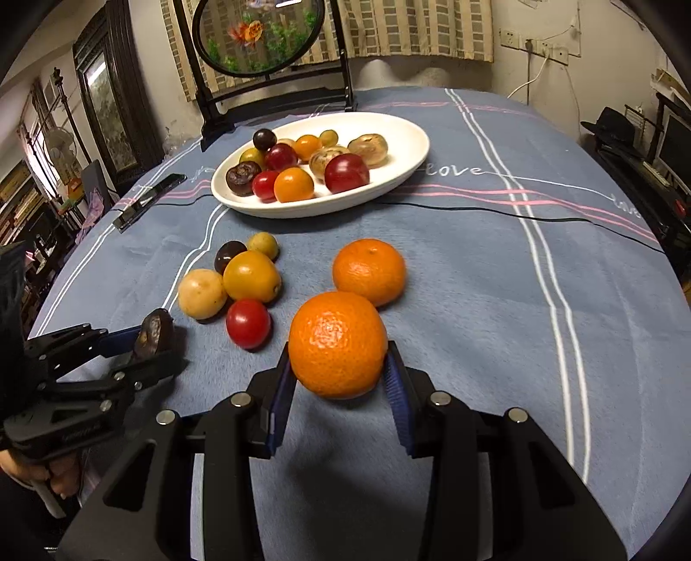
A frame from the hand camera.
If the pale mottled fruit at [202, 297] were pushed directly away from the orange at [337, 339], would it move to the left or right in the image?
Options: left | right
left
Imagine looking back at the camera from the far side of the scene. Would the orange at [337, 339] be on your right or left compared to the pale mottled fruit at [202, 297]?
Options: right | left
left
In a depth map from this camera where larger values mean farther, would the orange at [337, 339] have a smaller value than the pale mottled fruit at [202, 297]?
Options: no | yes
yes
